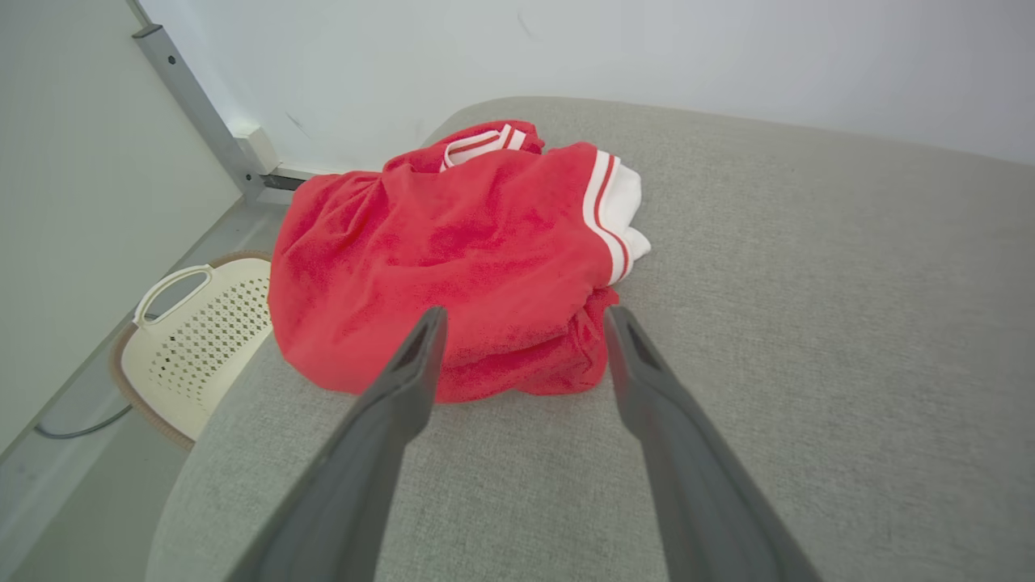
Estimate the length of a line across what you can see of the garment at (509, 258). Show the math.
True span ≈ 22.2 cm
Opposite edges: (271, 277), (649, 248)
Span in pixels = √((649 - 271)² + (277 - 248)²) = 379 px
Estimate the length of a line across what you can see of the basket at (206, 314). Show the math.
True span ≈ 25.1 cm
Opposite edges: (140, 411), (249, 251)
Span in pixels = √((249 - 140)² + (411 - 251)²) = 194 px
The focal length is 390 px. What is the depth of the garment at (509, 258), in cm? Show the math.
Depth = focal length × true span / span in pixels = 390 × 22.2 / 379 = 22.8 cm
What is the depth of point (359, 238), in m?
0.229
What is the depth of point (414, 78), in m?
0.582
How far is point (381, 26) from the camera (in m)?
0.537
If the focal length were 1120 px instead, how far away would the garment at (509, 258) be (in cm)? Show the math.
Depth = focal length × true span / span in pixels = 1120 × 22.2 / 379 = 65.6 cm
